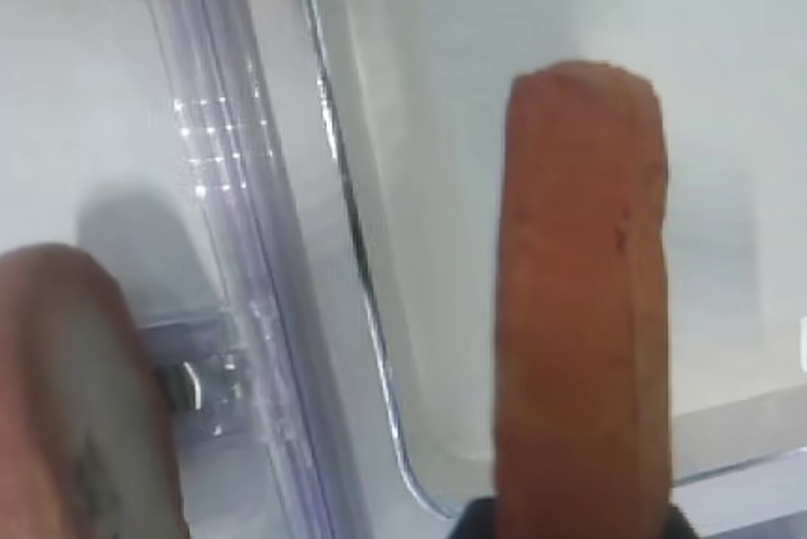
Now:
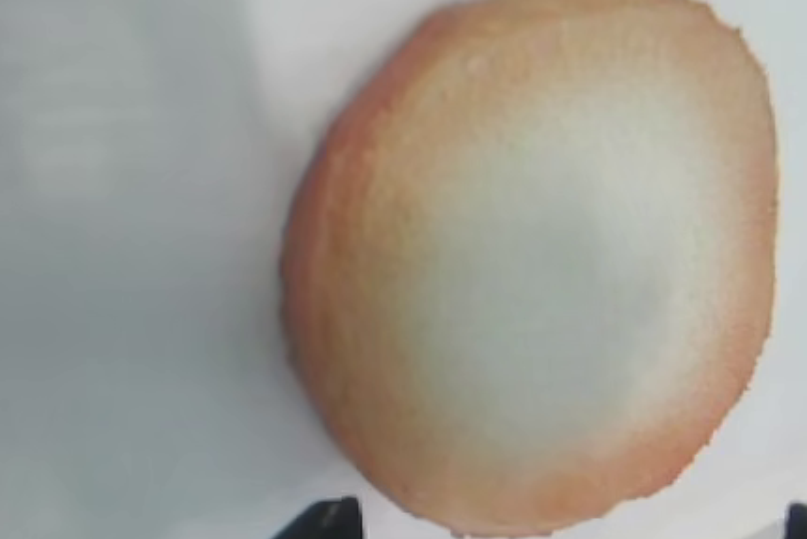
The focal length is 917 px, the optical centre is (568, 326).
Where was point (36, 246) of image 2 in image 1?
[475, 56]
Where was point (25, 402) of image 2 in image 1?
[461, 141]
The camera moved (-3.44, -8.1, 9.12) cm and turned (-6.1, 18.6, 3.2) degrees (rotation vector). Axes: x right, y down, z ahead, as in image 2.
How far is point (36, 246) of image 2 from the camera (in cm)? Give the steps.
In image 1: (475, 56)
Lens distortion: small
With the camera's turn undone = (475, 56) rotated by (6.1, -18.6, -3.2) degrees = (120, -72)
Shift in y = -72 − 246 = -318 px
Pixels from centre = -72 − 326 = -398 px
Depth = (focal length × move down − pixels from centre × move ahead) / shift = (917 × (-8.1) − (-398) × 9.12) / (-318) = (-7427.7 − (-3629.76)) / (-318) = -3797.94 / (-318) = 11.9 cm
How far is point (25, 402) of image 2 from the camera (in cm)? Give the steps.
In image 1: (461, 141)
Lens distortion: small
With the camera's turn undone = (461, 141) rotated by (6.1, -18.6, -3.2) degrees = (112, 27)
Shift in y = 27 − 402 = -375 px
Pixels from centre = 27 − 326 = -299 px
Depth = (focal length × move down − pixels from centre × move ahead) / shift = (917 × (-8.1) − (-299) × 9.12) / (-375) = (-7427.7 − (-2726.88)) / (-375) = -4700.82 / (-375) = 12.5 cm
